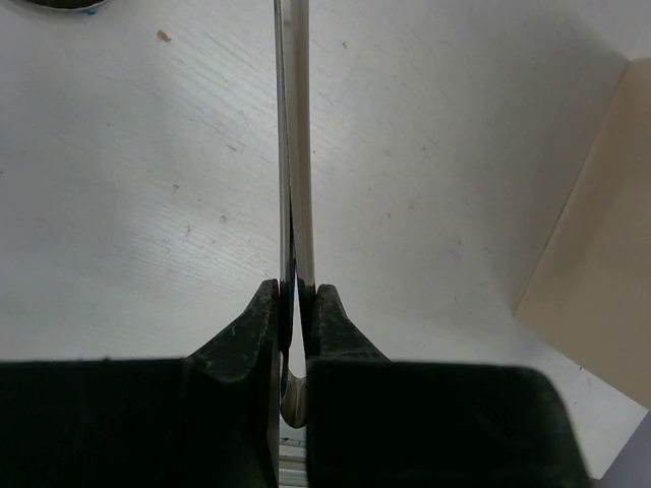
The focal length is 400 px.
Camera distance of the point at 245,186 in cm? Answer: 25.3 centimeters, roughly.
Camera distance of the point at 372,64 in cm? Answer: 26.0 centimeters, roughly.
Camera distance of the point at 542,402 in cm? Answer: 3.2 centimeters, roughly.
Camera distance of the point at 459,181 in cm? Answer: 32.2 centimeters, roughly.
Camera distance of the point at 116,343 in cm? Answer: 25.4 centimeters, roughly.
